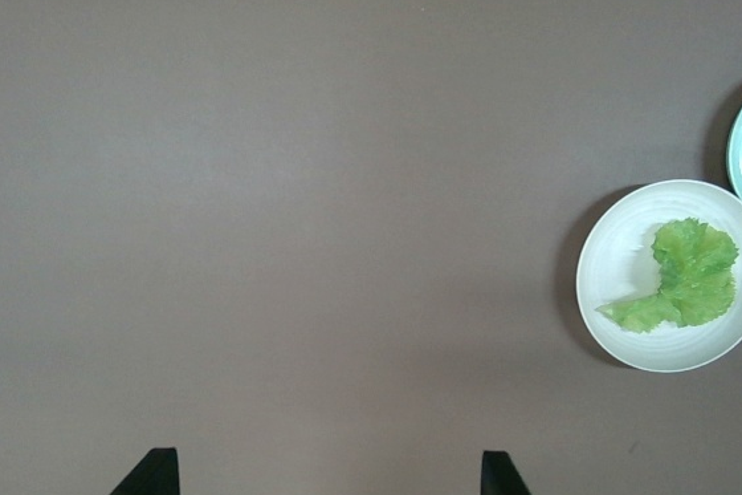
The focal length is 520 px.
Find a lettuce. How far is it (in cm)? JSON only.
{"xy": [689, 274], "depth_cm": 60.2}
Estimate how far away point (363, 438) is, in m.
0.66
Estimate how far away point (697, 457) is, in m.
0.65
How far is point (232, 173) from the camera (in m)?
0.61
